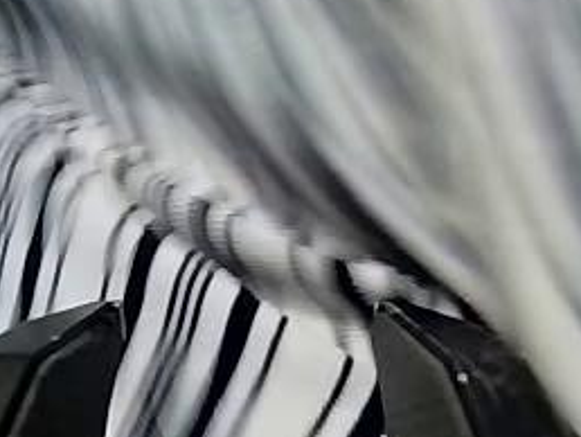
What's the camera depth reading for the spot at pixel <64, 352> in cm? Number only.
7.6
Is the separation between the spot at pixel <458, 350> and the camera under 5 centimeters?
No
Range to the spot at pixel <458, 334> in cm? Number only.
7.8
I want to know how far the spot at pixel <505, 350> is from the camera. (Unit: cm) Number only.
7.4
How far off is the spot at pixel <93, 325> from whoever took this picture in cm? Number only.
8.7
